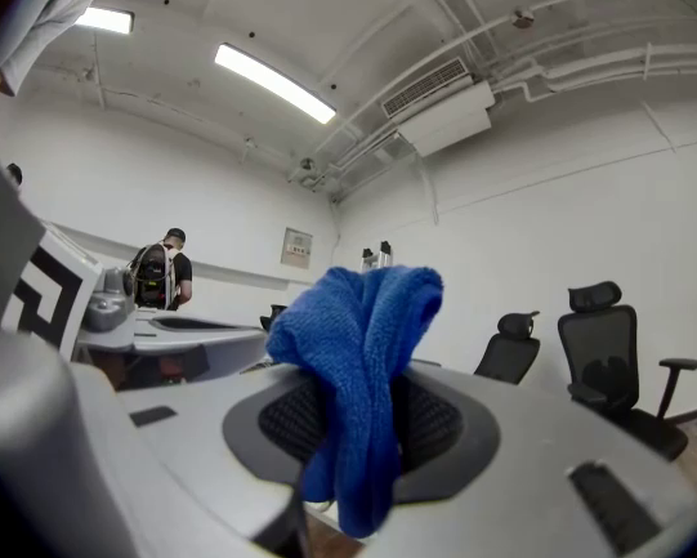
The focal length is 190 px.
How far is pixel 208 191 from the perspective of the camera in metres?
2.096

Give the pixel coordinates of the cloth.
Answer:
[361, 373]

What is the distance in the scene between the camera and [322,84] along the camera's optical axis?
5.057ft

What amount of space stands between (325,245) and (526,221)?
2824mm

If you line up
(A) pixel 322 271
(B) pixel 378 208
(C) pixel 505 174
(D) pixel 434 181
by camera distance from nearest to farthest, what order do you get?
(C) pixel 505 174 → (D) pixel 434 181 → (B) pixel 378 208 → (A) pixel 322 271

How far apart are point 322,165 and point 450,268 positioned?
238.7cm

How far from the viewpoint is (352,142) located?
2349 millimetres

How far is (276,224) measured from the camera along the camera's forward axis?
2.728 meters

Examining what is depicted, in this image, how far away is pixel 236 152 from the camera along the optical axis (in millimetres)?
2315

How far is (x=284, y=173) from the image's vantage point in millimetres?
2818

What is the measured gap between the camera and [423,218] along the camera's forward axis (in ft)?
6.928

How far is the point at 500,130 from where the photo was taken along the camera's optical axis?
1.394m

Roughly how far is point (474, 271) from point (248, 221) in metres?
2.802

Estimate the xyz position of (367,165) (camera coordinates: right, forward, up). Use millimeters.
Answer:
(281, 2728, 1785)

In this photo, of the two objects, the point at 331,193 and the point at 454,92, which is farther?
the point at 331,193

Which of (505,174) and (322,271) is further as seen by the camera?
(322,271)

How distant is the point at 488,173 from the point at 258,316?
3.305 m

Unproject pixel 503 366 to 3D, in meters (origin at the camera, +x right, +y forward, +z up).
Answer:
(0.846, 0.854, -0.518)
